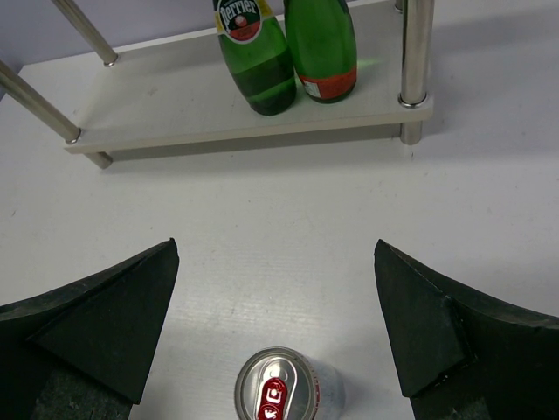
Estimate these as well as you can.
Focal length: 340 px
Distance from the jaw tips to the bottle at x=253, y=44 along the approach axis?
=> 24.4cm
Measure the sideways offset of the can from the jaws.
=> 0.3cm right
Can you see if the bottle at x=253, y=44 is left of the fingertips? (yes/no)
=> Yes
